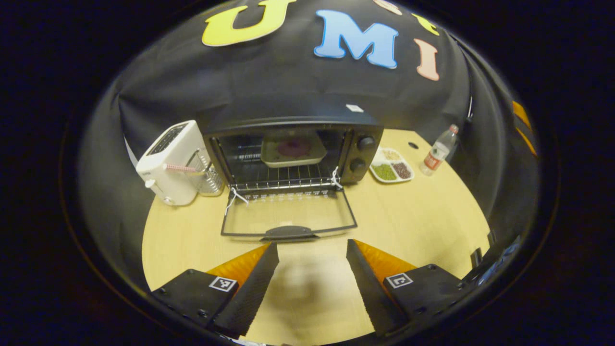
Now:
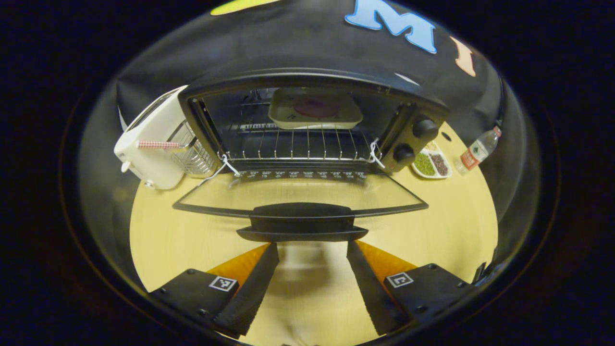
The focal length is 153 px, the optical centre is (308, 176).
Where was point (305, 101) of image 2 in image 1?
[285, 142]
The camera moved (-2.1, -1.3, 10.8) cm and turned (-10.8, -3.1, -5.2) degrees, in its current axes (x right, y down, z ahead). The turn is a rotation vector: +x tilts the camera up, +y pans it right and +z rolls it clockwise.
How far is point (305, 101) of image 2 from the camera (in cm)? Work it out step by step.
Same point in image 1: (285, 142)
Lens distortion: too large to triangulate
Depth by eye ≈ 27.2 cm
